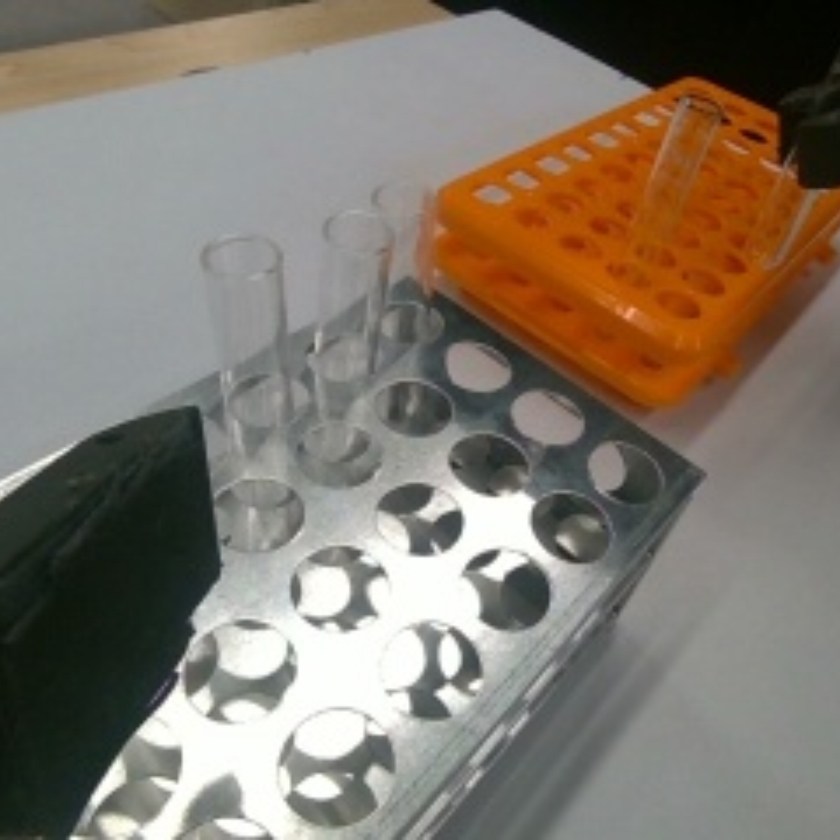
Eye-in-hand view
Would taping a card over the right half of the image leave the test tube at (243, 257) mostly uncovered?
Yes.
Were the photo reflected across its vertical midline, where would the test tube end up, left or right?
Right.
